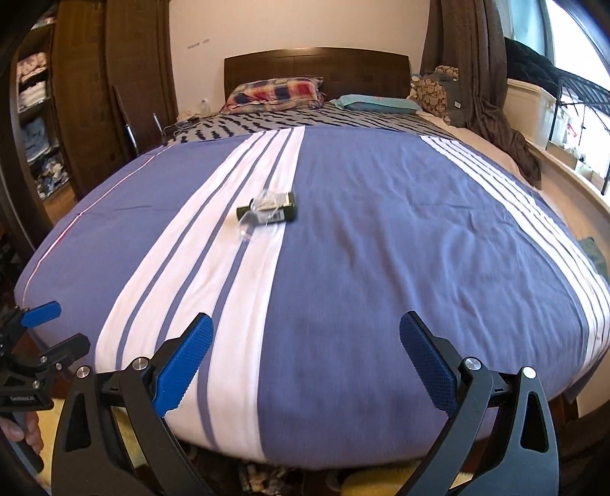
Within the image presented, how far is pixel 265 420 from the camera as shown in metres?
0.145

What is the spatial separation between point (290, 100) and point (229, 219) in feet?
4.295

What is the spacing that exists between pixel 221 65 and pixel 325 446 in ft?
7.396

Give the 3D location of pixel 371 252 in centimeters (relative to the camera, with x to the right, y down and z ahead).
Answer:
(7.4, 0.1, 25.5)

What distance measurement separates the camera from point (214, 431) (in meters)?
0.146

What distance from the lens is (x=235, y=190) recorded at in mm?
414

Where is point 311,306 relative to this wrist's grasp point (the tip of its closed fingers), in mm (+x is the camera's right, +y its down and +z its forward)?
(5, 12, 77)

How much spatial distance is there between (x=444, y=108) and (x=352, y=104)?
2.066 feet

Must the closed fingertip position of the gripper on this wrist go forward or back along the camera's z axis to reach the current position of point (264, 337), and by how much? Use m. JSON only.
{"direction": "forward", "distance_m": 0.055}

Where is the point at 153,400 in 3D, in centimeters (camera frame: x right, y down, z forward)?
(-4.7, 4.6, 5.1)

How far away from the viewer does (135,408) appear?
4.2cm

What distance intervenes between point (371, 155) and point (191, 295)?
50.6 cm

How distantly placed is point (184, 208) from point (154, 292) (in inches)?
7.79

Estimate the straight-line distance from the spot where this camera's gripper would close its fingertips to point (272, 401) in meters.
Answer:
0.083

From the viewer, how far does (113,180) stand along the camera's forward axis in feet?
1.925

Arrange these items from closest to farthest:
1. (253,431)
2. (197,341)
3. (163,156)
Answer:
1. (197,341)
2. (253,431)
3. (163,156)

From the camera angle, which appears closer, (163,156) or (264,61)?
(163,156)

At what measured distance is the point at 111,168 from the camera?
1124 mm

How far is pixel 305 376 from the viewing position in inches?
6.33

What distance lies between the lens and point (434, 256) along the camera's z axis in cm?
24.6

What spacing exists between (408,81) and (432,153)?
136.5 cm

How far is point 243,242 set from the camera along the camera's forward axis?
0.951ft

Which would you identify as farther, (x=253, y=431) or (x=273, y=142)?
(x=273, y=142)

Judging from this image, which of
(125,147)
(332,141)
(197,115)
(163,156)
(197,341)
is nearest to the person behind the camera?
(197,341)

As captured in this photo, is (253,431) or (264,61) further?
(264,61)

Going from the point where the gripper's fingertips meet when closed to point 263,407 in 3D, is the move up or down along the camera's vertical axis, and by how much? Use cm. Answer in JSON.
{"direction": "down", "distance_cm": 8.2}

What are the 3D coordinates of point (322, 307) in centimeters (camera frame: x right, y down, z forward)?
(1.5, 4.9, 20.4)
